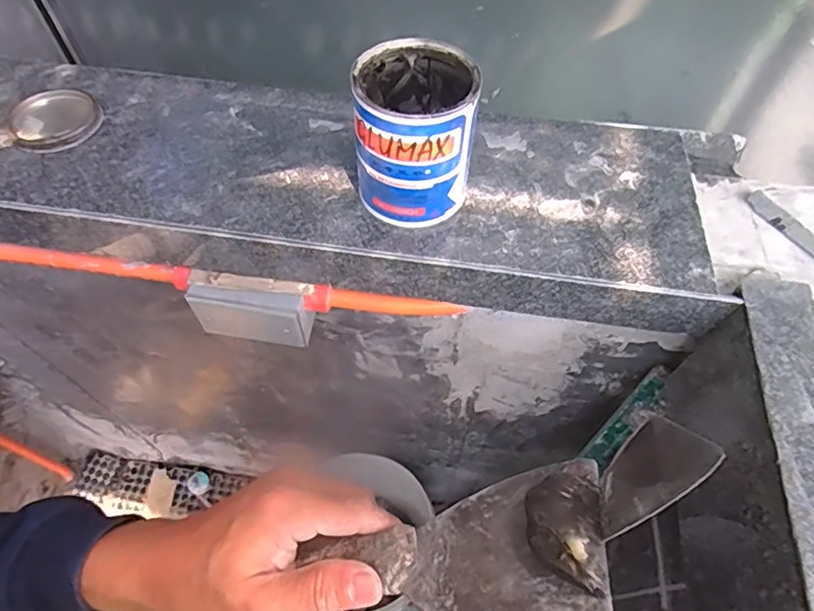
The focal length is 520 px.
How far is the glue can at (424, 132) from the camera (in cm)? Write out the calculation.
Opposite edges: (414, 37), (414, 228)
True size ≈ 16.7 cm
Size in the image = 228 − 37 = 191 px
Distance from the camera = focal length × true size / size in the image = 520 × 16.7 / 191 = 45.5 cm
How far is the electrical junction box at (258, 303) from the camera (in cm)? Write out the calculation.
Opposite edges: (184, 298), (315, 317)
True size ≈ 14.1 cm
Size in the image = √((315 − 184)² + (317 − 298)²) = 132 px
Distance from the camera = focal length × true size / size in the image = 520 × 14.1 / 132 = 55.5 cm
